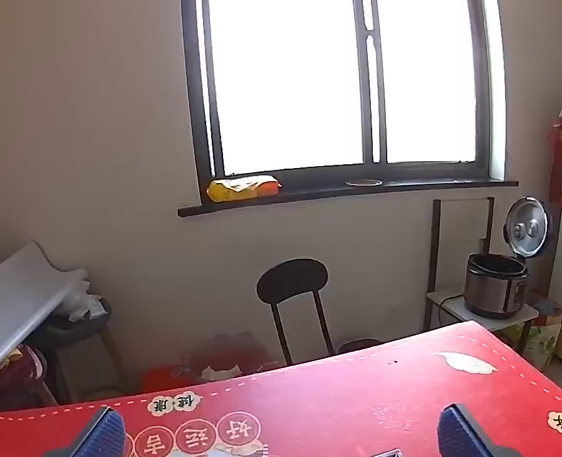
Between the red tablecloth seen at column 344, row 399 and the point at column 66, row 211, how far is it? 1.10m.
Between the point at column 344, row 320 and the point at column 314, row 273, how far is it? 0.48m.
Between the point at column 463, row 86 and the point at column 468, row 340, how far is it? 1.40m.
